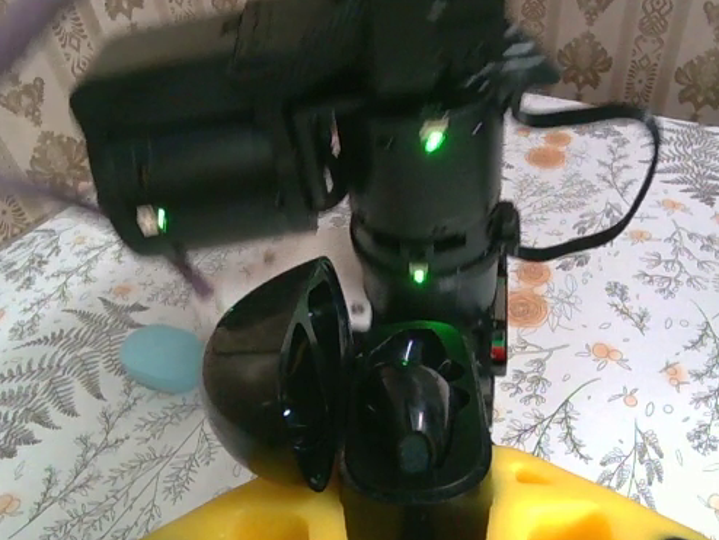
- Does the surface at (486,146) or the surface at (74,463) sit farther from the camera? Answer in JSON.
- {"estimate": "surface at (74,463)"}
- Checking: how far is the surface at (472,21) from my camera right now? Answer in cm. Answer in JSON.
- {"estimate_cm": 13.3}
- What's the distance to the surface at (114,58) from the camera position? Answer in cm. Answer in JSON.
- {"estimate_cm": 16.6}
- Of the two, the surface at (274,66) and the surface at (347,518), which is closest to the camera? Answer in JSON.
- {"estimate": "surface at (347,518)"}
